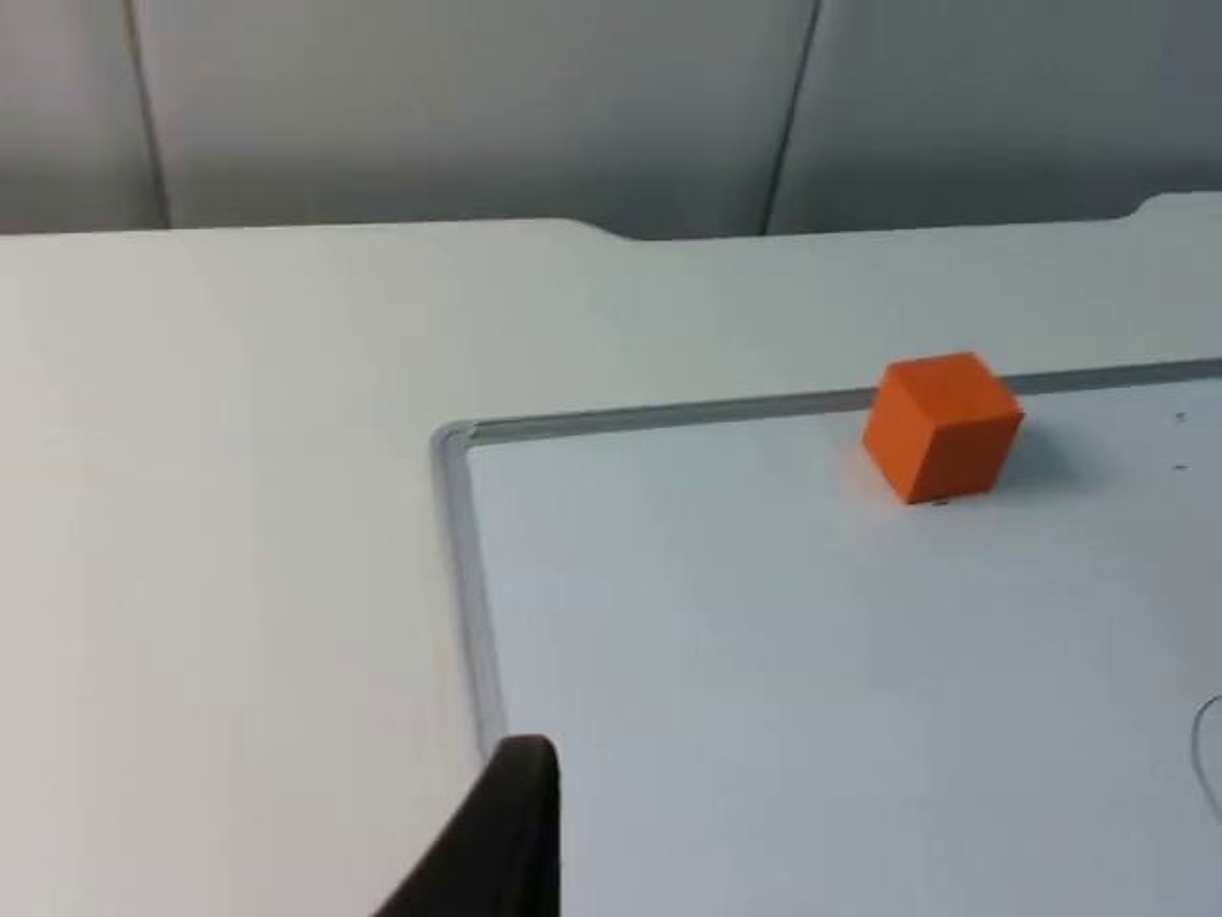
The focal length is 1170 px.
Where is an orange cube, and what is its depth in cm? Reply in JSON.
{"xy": [944, 415], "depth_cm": 53.8}
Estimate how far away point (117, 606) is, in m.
0.487
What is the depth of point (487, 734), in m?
0.461
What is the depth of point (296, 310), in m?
0.633
